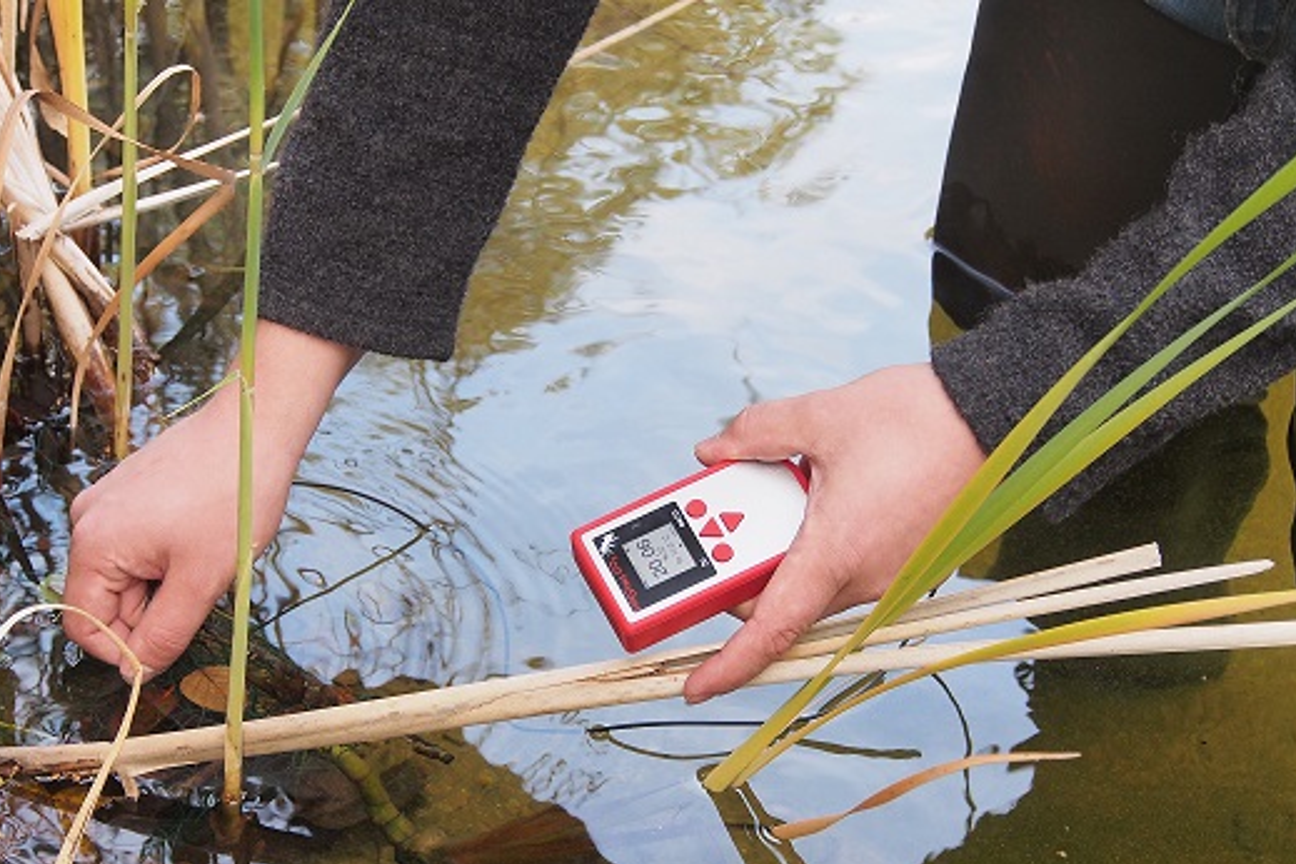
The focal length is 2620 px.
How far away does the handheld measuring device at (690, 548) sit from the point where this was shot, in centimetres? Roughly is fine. I'd say 118cm.
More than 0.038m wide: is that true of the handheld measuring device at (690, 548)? yes
